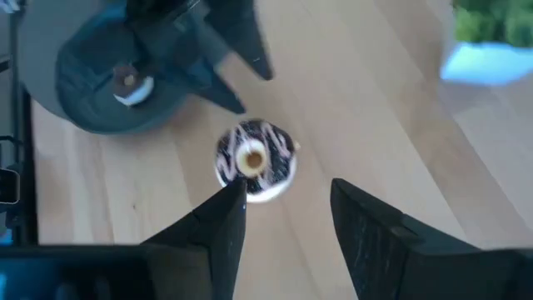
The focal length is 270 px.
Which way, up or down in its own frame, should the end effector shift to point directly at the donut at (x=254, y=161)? Down.
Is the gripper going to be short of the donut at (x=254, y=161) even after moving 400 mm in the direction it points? No.
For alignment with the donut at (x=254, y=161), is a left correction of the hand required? Yes.
